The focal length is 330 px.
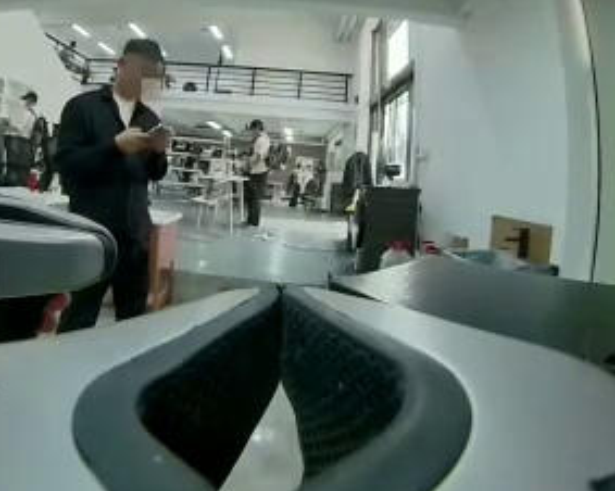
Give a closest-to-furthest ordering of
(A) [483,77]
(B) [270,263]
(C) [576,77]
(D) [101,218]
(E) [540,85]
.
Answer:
1. (D) [101,218]
2. (C) [576,77]
3. (E) [540,85]
4. (A) [483,77]
5. (B) [270,263]

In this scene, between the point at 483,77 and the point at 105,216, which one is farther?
the point at 483,77

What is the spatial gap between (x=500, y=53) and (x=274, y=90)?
3.569 m

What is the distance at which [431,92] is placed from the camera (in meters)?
3.197

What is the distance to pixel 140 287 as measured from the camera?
1481 mm

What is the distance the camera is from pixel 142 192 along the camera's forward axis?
4.394 feet

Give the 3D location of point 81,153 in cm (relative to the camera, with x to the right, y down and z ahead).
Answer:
(-87.0, -30.0, 106.5)

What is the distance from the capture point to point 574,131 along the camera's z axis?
4.924 ft

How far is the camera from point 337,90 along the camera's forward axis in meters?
4.733

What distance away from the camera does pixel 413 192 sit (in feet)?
9.724

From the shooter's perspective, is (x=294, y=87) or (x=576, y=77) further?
(x=294, y=87)

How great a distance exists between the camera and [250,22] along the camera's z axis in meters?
4.221

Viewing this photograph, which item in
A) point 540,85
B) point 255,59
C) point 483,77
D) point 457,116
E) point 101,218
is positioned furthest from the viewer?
point 255,59

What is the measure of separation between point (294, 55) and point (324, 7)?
2.416 m

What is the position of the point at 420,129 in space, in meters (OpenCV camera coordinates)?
(1.340, -1.282, 3.547)

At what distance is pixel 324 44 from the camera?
443.1 cm

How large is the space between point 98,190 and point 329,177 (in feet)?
14.332

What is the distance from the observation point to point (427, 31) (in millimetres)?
3087

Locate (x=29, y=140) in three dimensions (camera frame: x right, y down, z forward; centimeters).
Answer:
(-306.4, -92.3, 278.4)

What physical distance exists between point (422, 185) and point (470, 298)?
333.9 centimetres

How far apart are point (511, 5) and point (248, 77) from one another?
3.985m

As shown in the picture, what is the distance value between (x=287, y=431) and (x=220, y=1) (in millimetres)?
3059

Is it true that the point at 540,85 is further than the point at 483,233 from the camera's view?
No
